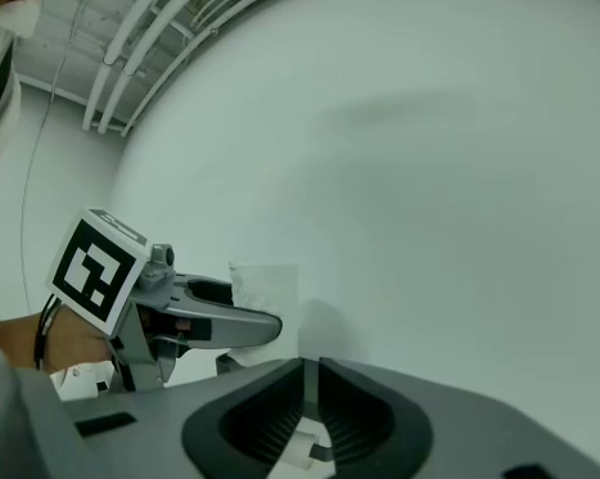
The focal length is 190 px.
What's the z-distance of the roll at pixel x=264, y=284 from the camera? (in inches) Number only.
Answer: 6.7
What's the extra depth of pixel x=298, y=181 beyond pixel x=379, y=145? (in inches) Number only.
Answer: 2.1
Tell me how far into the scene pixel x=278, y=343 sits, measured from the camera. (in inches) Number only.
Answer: 6.2
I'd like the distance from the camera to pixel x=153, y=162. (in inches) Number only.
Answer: 28.2
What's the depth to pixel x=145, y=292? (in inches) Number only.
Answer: 4.8
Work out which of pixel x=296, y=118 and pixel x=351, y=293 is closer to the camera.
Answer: pixel x=351, y=293
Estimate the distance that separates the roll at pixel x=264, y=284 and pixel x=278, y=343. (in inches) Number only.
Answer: 2.2
